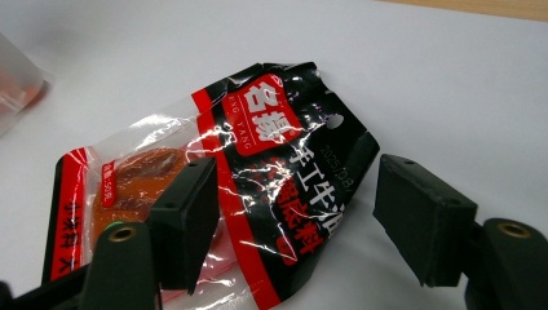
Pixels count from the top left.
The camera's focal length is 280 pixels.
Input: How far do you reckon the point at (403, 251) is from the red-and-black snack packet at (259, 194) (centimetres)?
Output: About 5.7 centimetres
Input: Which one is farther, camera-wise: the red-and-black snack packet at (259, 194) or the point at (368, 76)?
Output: The point at (368, 76)
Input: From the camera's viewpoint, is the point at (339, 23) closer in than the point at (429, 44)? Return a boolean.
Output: False
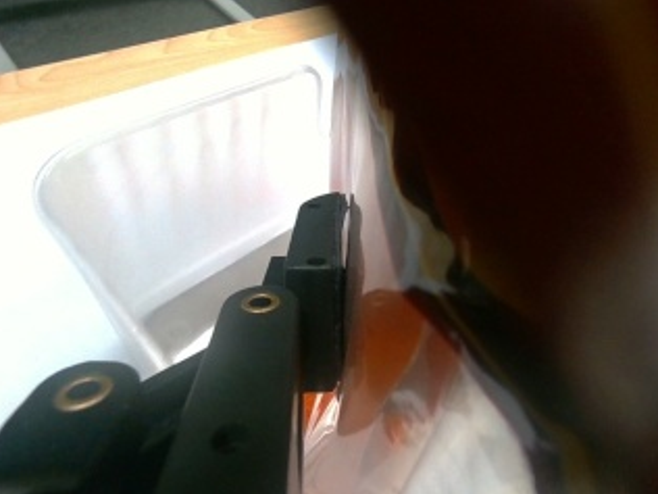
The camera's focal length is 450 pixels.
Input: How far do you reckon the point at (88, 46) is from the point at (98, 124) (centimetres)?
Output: About 141.6 centimetres
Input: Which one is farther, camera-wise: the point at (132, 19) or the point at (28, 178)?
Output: The point at (132, 19)
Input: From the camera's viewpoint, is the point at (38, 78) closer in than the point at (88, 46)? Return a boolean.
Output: True
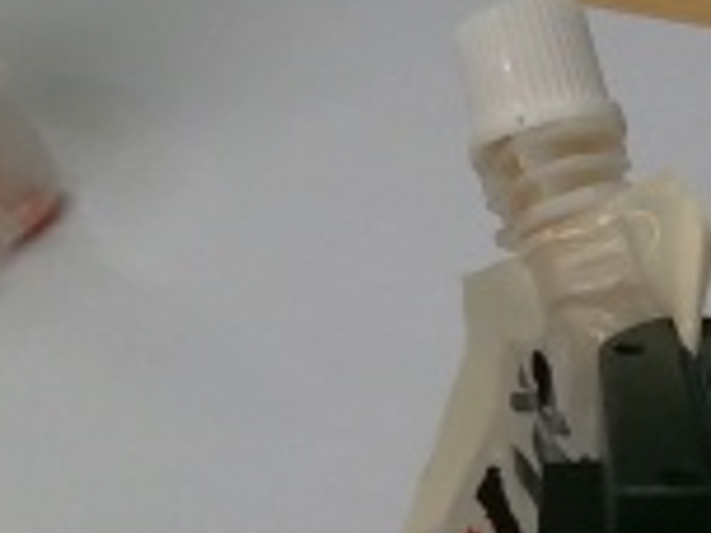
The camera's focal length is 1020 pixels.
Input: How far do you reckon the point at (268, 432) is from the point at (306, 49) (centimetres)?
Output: About 19.0 centimetres
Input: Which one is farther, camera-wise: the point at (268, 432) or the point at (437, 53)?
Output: The point at (437, 53)
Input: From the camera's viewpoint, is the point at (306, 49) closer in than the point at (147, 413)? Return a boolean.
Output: False
